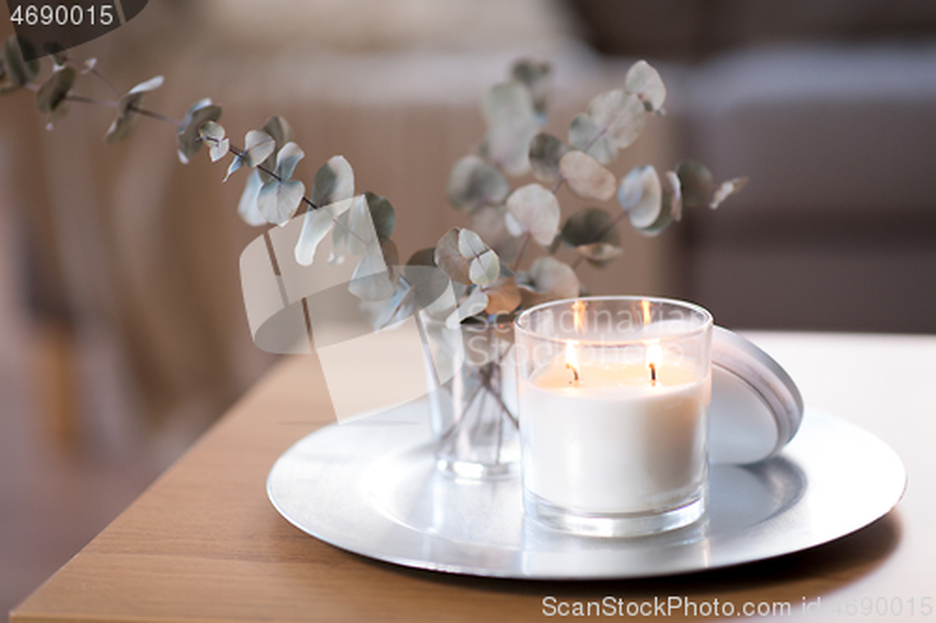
Prompt: Teleop here, how wide is the clear glass candle holder at pixel (614,414) so I can set the jaws? Answer in mm. A rough figure will do.
Response: 93

Prompt: Does the white candle wax at pixel (614,436) have a width larger than 40 mm?
Response: Yep

Prompt: What's the span of the round silver tray at pixel (504,543) along its longest direction? Answer in mm. A rough figure will do.
Response: 326

